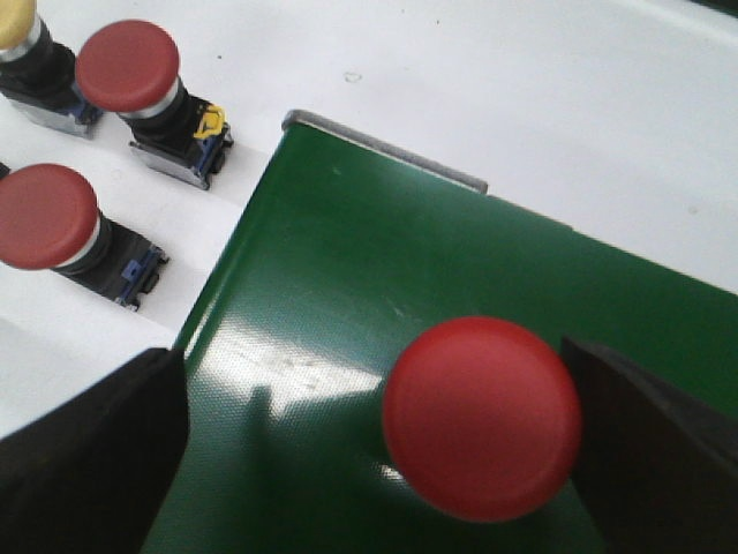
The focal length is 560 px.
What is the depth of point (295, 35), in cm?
30.3
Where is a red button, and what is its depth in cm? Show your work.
Pixel: (482, 416)
Endpoints: (482, 317), (482, 521)
Size in the image = 521 - 317 = 204 px
Physical size: about 3.5 cm
Depth = focal length * physical size / size in the image = 560 * 3.5 / 204 = 9.6 cm
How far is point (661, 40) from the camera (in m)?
0.30
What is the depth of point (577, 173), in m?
0.28
